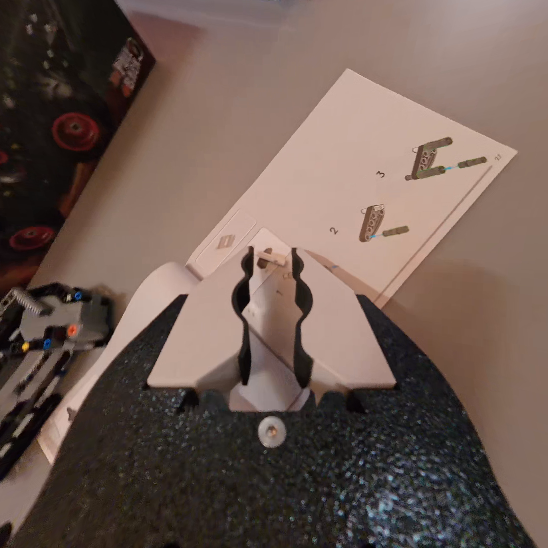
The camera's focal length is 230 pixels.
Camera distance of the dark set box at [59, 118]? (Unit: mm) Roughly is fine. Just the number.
176
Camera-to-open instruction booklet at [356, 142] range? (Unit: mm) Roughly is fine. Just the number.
165
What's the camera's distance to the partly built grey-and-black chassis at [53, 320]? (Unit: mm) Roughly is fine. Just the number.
159
